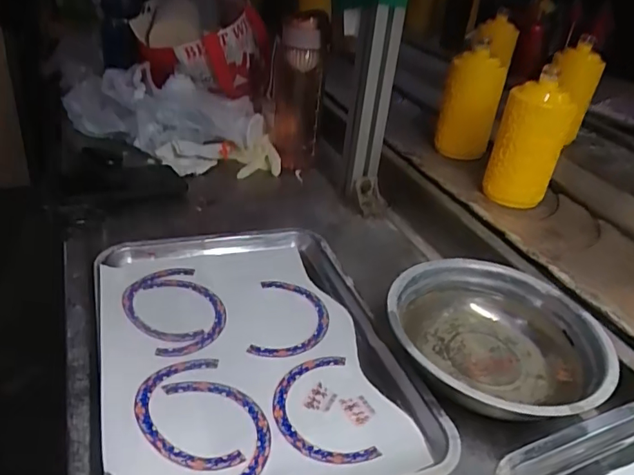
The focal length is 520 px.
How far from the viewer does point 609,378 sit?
434 millimetres

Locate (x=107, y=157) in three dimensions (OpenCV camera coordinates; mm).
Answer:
(-294, -112, 724)

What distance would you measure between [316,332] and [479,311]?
0.567 ft

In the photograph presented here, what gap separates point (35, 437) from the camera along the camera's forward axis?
0.950 meters

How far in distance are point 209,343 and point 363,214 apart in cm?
32.8

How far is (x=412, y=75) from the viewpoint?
1132mm

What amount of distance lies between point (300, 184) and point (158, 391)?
0.449 metres

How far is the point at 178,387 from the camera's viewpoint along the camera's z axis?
429mm

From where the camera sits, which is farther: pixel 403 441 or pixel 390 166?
pixel 390 166

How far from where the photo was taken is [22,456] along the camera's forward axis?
907 millimetres

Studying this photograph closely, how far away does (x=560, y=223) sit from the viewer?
2.326 ft

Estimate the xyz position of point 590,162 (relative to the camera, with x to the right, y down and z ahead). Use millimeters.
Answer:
(482, -132, 910)

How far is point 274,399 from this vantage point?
1.426 ft

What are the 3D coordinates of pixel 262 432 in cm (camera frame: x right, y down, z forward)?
(-4.3, 15.4, 40.7)

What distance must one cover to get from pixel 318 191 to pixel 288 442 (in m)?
0.441

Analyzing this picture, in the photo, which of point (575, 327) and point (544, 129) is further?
point (544, 129)

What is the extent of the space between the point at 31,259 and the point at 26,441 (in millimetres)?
1023

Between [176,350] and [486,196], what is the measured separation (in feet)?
1.640

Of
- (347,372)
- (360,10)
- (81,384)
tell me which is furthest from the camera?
(360,10)

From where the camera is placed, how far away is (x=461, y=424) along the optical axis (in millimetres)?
440

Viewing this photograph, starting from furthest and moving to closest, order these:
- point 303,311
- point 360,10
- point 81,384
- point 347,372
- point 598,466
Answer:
point 360,10, point 303,311, point 347,372, point 81,384, point 598,466

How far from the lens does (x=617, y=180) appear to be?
0.842 metres

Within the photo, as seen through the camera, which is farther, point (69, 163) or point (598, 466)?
point (69, 163)
